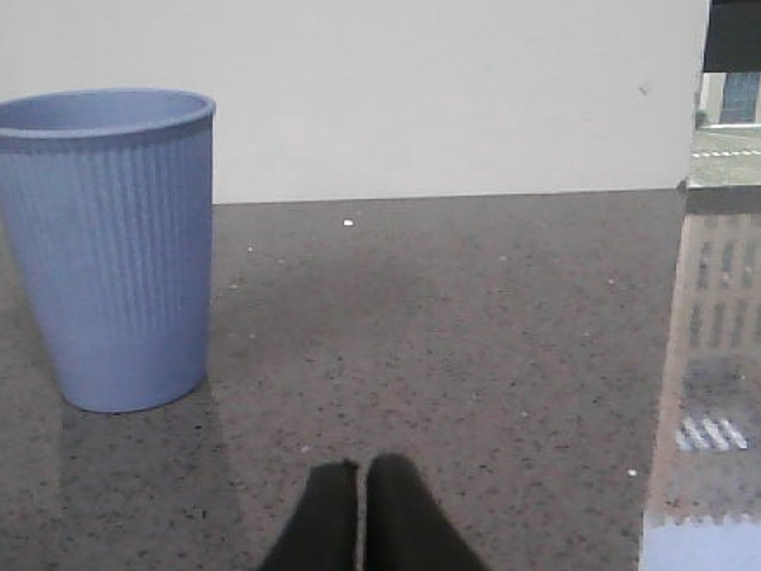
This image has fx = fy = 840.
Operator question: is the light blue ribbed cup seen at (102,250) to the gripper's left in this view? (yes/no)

yes

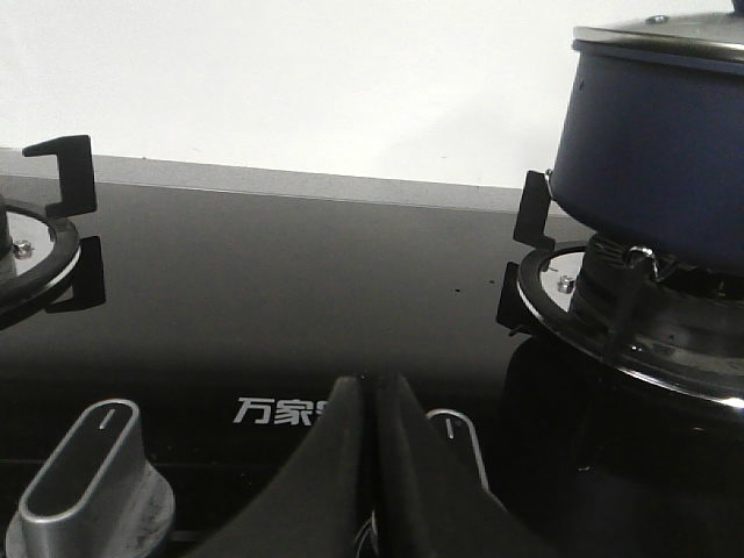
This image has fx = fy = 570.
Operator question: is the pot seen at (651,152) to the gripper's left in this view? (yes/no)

no

